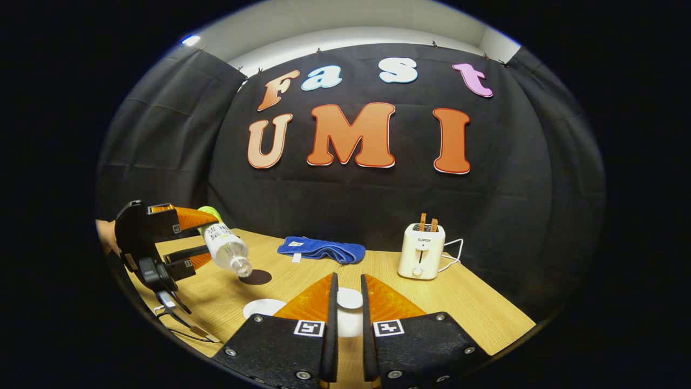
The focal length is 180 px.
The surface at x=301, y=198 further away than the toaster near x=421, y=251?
Yes
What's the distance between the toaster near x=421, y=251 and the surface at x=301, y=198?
52.3 cm
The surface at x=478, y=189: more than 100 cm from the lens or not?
No
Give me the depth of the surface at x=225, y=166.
85.4 cm
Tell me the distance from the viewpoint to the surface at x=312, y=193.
69.3 cm
